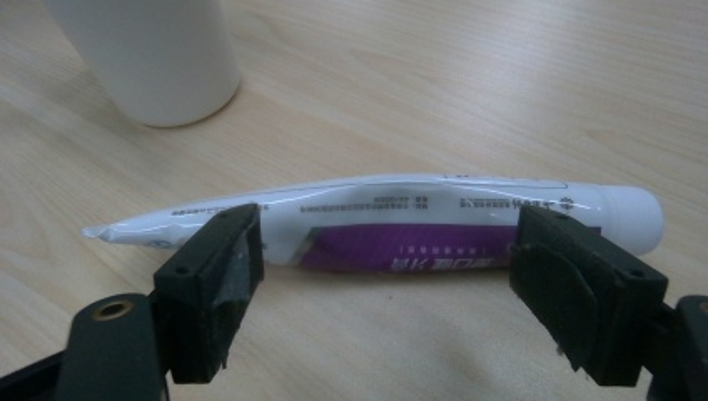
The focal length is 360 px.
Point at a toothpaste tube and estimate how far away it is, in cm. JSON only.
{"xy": [409, 221], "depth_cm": 13.0}
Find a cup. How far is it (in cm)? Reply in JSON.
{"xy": [154, 45], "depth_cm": 16.0}
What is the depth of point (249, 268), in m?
0.084
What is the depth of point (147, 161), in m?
0.185
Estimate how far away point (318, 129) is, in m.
0.195
